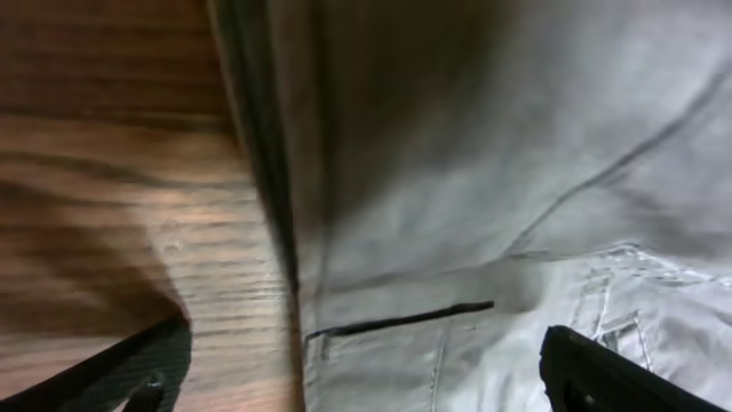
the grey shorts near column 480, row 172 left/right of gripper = right
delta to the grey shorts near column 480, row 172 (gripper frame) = right: 32 mm / up: 36 mm / forward: 25 mm
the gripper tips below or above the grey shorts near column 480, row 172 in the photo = below
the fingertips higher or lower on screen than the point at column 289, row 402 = higher
